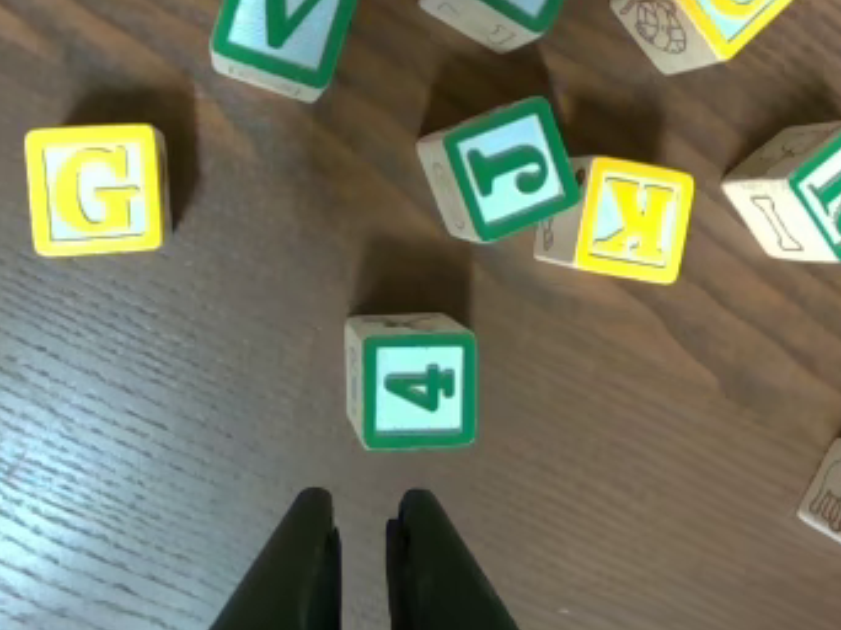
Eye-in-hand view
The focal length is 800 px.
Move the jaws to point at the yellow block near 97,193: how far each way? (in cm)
6.1 cm left, 0.1 cm up.
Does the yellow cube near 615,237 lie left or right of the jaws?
Right.
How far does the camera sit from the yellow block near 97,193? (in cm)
19.0 cm.
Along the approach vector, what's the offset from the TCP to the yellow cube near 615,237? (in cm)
12.1 cm.
